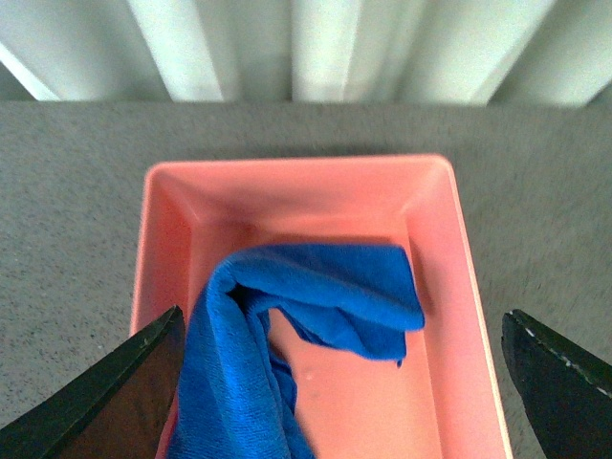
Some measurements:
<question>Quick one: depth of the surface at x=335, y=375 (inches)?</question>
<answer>13.6 in</answer>
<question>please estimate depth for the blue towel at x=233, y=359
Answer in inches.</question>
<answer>10.6 in</answer>
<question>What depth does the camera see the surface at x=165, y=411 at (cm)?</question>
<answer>9.2 cm</answer>
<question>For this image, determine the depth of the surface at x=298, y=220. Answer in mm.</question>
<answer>388 mm</answer>
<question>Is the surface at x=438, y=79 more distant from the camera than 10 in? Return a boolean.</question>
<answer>true</answer>
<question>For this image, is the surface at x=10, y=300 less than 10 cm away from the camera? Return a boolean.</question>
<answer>false</answer>
